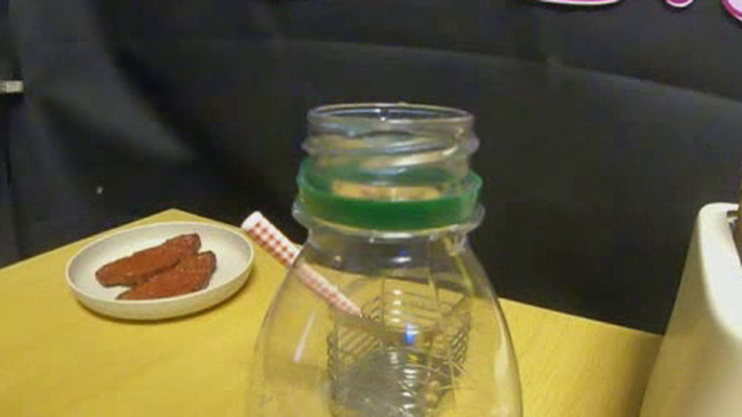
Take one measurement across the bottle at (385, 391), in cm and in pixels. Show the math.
Physical size ≈ 5.3 cm
Opposite edges: (248, 391), (520, 391)
Size in pixels = 520 − 248 = 272 px
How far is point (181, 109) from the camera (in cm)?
76.5
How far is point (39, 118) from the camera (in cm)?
89.0
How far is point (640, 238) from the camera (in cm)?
51.6
